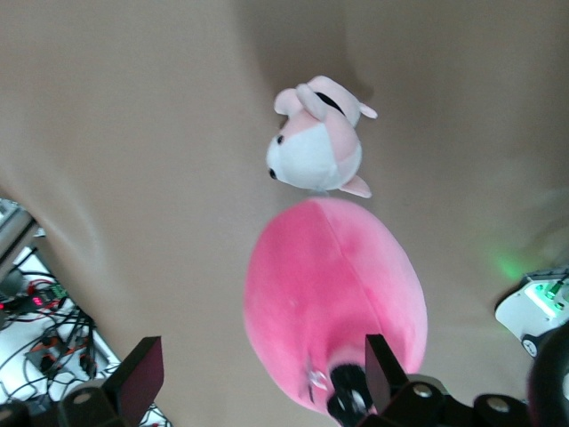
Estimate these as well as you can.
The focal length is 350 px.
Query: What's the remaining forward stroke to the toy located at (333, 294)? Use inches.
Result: 1.6 in in the pointing direction.
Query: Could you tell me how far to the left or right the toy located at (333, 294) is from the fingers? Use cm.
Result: Something like 3.9 cm right.
